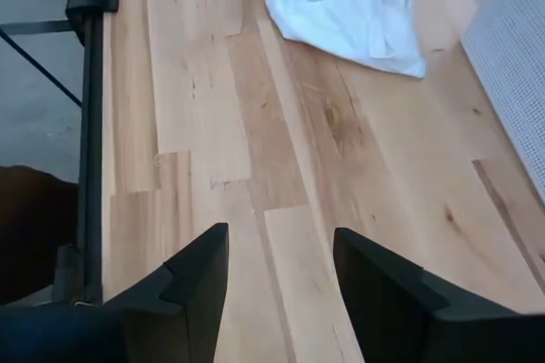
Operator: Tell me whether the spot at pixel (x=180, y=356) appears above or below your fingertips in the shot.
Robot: Below.
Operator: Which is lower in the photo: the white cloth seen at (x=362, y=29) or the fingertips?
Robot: The fingertips.
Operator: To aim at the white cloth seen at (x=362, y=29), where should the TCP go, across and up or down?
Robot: Right 4.6 inches, up 3.5 inches.
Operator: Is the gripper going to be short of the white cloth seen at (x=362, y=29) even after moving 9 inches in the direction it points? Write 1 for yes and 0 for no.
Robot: 1
